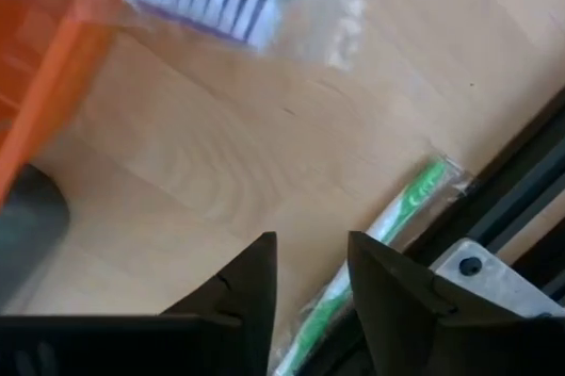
From the wrist camera, does the black frame rail seen at (532, 195) show up left or right of the gripper?
Answer: right
How far apart are the fingertips and the wrapped green toothbrush seen at (404, 210)?
Answer: 0.072 m
